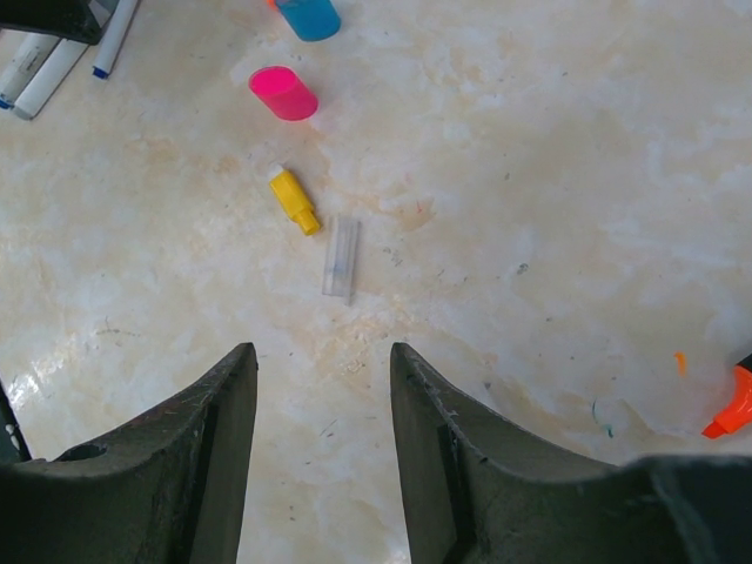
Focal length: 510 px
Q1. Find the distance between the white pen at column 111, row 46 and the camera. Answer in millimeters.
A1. 318 mm

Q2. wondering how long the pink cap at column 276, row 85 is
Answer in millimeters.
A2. 35 mm

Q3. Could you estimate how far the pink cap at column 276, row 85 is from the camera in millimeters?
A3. 249 mm

